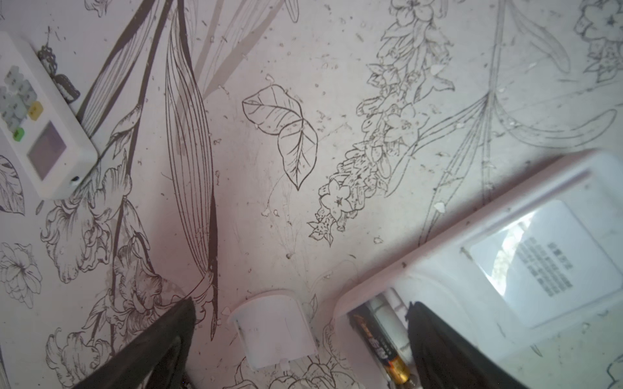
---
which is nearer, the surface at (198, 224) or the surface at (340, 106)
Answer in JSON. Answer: {"answer": "surface at (340, 106)"}
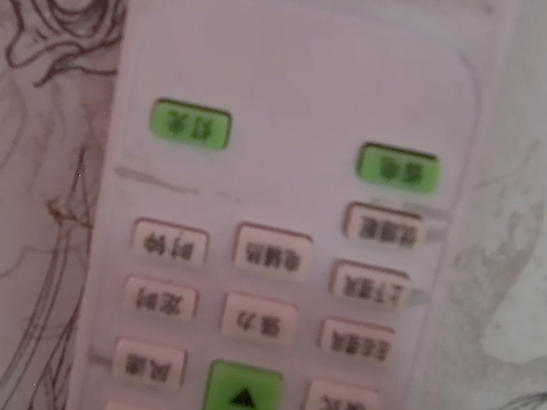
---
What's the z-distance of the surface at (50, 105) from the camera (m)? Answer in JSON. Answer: {"answer_m": 0.085}
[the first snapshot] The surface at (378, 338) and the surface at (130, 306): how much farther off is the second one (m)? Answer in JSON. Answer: {"answer_m": 0.052}
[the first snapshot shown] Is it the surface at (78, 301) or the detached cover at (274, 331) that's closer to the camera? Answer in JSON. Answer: {"answer": "detached cover at (274, 331)"}
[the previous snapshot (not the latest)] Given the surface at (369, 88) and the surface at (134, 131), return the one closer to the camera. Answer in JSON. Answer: {"answer": "surface at (369, 88)"}
